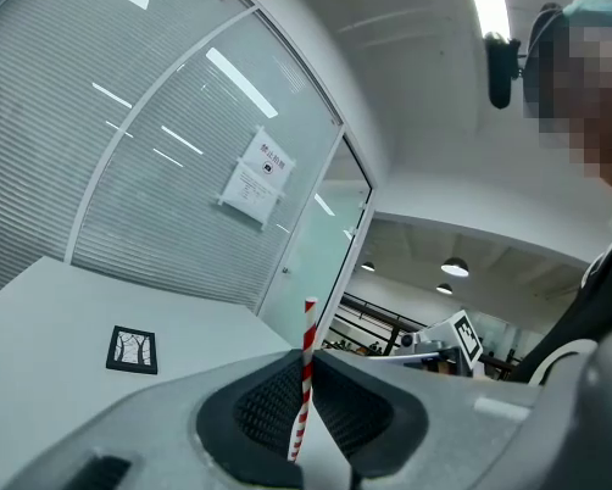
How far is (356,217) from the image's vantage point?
84.42 inches

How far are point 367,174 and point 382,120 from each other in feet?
2.592

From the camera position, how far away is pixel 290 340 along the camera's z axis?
179.1cm

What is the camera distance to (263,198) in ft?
3.530

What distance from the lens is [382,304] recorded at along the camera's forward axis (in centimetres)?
607.1

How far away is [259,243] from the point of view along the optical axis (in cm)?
114.3

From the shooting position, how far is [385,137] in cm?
213.4

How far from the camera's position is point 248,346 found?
59.8 cm

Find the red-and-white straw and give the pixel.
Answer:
[310, 323]

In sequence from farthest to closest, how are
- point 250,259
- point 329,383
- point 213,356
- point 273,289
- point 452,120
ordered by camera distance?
1. point 452,120
2. point 273,289
3. point 250,259
4. point 213,356
5. point 329,383

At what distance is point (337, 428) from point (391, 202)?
96.84 inches

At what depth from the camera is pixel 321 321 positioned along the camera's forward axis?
6.411 feet

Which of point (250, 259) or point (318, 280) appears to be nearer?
point (250, 259)

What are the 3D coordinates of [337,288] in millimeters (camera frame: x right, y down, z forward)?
(357, 493, 2037)

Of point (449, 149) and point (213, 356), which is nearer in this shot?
point (213, 356)

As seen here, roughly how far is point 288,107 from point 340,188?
0.916 metres

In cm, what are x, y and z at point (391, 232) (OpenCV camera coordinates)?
(284.4, -45.8, 577.7)

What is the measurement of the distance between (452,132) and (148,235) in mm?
3406
